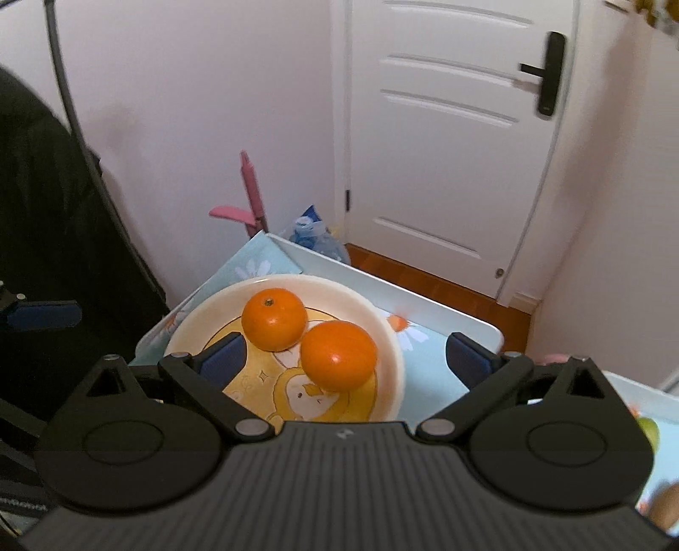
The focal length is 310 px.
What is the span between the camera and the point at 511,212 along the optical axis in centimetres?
103.1

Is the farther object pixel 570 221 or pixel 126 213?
pixel 570 221

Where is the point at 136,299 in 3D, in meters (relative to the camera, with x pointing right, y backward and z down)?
(-0.399, -0.516, 0.074)

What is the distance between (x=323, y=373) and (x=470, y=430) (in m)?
0.179

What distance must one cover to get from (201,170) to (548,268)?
1.256 m

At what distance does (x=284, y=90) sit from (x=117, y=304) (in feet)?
2.597

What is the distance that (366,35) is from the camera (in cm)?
91.0

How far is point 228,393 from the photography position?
24.2 cm

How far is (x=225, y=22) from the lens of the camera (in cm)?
59.3

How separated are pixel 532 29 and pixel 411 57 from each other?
43.3cm

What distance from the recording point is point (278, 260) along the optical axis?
33.8 centimetres

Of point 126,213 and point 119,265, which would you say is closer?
point 119,265

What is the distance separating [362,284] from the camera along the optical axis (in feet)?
1.015

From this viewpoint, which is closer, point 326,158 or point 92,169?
point 92,169

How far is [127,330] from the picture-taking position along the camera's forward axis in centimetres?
48.7

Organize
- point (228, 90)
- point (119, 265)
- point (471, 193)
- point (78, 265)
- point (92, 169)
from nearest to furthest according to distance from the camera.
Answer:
point (92, 169) < point (78, 265) < point (119, 265) < point (228, 90) < point (471, 193)

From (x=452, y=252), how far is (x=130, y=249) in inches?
46.26

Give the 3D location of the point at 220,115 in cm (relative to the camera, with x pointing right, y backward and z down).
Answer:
(-32.5, -73.6, -38.6)

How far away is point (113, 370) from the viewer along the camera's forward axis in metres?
0.071

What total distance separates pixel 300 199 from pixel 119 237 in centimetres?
83.8

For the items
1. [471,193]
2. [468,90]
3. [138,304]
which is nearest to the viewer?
[138,304]

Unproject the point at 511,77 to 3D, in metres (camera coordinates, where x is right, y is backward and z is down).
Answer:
(0.523, -0.758, -0.568)

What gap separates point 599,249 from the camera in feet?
2.192
